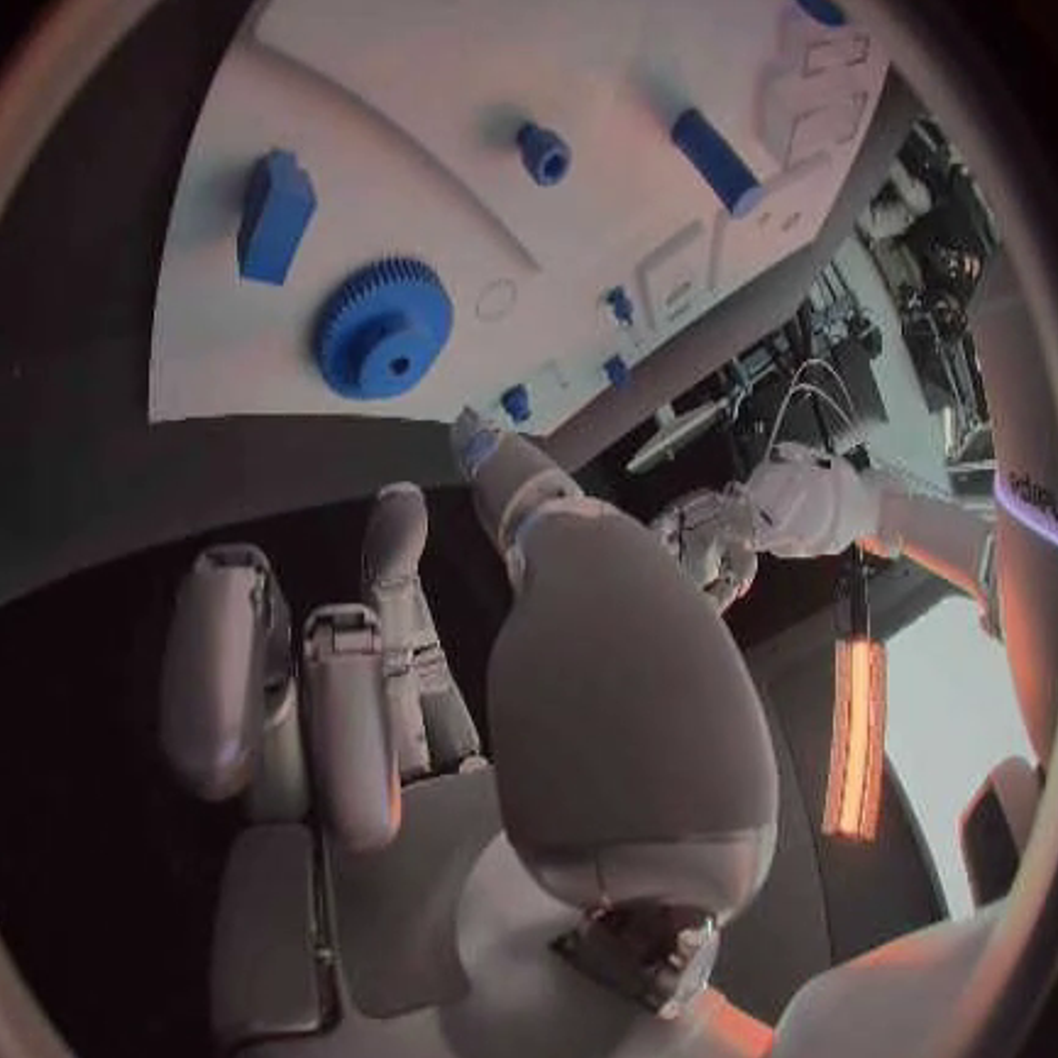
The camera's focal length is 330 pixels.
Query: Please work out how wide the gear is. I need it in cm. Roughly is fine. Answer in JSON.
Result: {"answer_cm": 6}
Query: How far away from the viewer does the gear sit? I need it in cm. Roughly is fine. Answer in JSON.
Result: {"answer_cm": 11}
